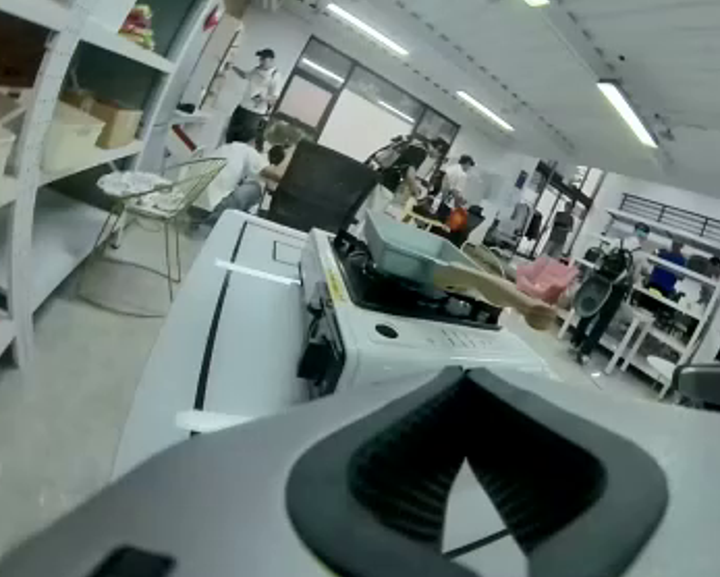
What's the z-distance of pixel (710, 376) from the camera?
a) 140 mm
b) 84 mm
a)
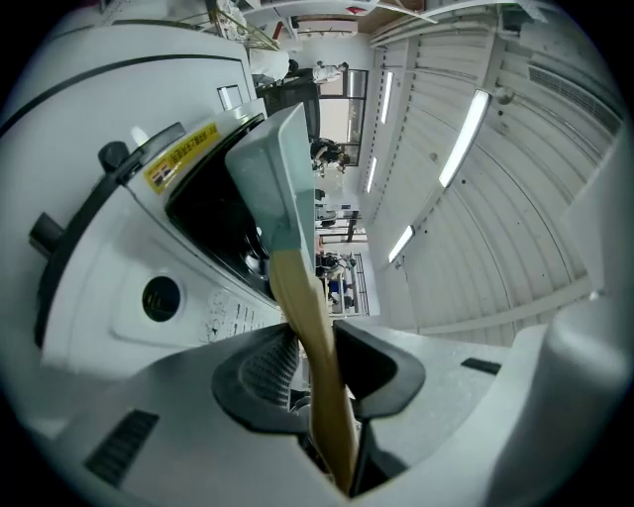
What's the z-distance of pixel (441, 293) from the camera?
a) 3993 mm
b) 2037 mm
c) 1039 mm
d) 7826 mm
b)
